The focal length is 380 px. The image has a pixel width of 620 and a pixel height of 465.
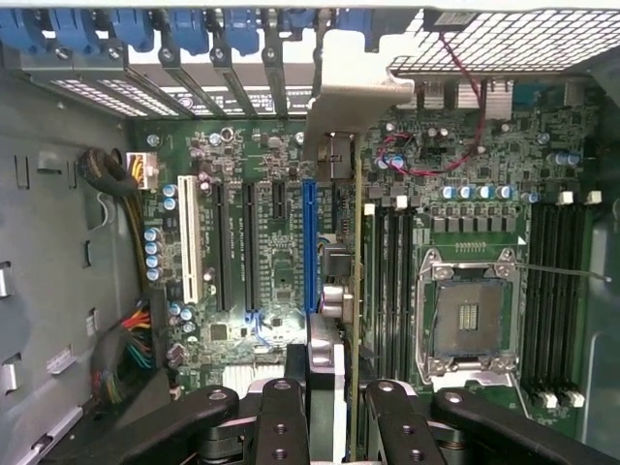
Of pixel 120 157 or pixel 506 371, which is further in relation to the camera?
pixel 506 371

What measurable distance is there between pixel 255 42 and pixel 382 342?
216mm

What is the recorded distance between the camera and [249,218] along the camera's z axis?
0.865 ft

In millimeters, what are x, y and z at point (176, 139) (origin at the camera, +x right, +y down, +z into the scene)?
(-90, -66, 259)

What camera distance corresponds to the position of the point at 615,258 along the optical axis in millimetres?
261

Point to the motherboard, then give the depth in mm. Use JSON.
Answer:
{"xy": [261, 155], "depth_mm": 262}

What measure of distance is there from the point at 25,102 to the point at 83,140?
0.148 ft

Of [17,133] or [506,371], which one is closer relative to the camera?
[17,133]

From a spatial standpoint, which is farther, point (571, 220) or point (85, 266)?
point (571, 220)

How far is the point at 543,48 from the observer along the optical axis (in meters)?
0.18

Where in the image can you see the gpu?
(341, 263)

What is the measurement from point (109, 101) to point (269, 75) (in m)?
0.09

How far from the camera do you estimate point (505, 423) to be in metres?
0.09

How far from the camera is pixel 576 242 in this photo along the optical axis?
272 millimetres

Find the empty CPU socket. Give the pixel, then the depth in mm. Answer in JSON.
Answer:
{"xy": [468, 315], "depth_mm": 280}

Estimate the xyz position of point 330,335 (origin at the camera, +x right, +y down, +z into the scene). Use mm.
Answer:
(8, 34, 133)

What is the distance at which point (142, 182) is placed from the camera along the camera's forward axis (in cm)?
23.9

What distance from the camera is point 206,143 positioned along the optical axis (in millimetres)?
260

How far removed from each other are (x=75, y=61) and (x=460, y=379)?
0.969 ft

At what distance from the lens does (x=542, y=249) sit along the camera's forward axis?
0.28m
